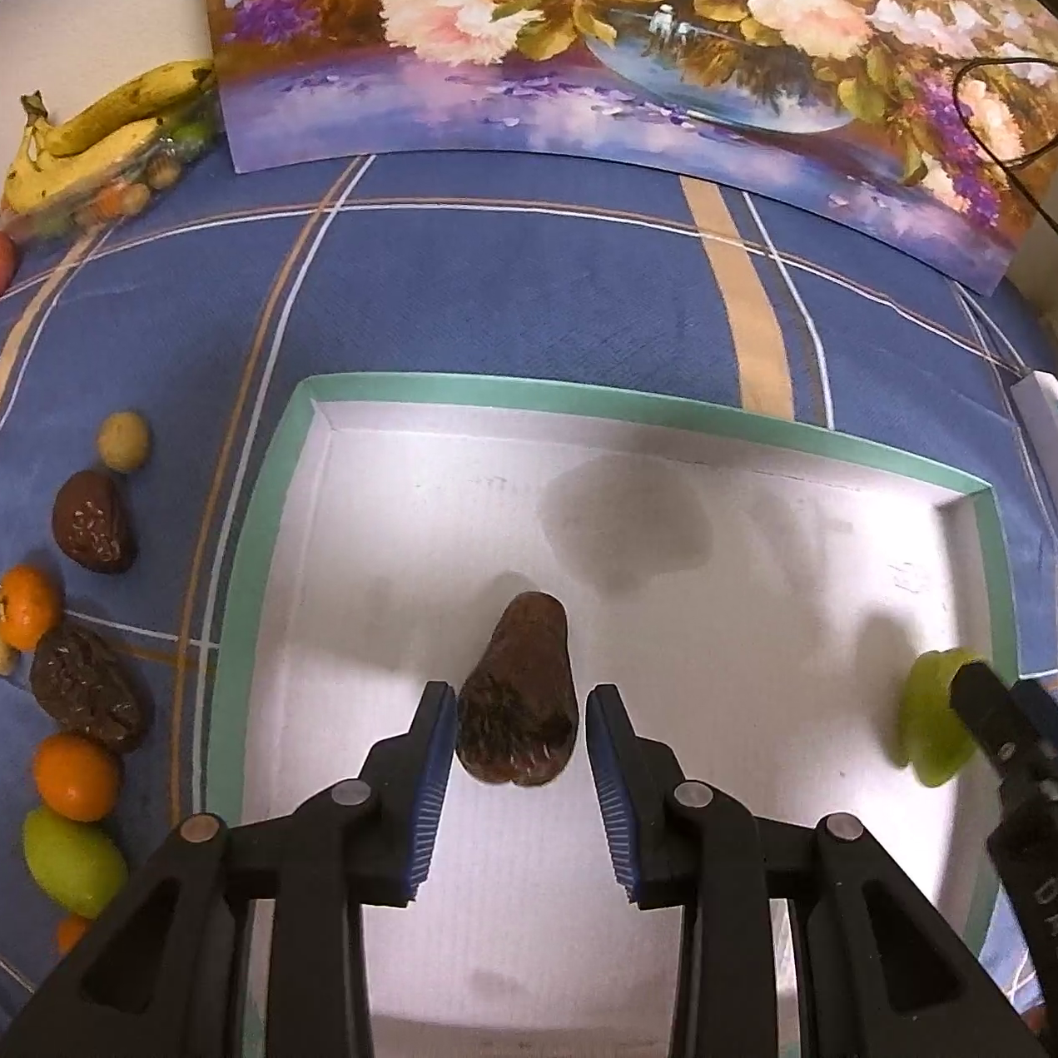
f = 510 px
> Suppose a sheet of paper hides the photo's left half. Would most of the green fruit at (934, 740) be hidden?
no
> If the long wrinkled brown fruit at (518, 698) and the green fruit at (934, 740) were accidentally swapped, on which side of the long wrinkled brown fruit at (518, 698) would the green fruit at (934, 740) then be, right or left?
left
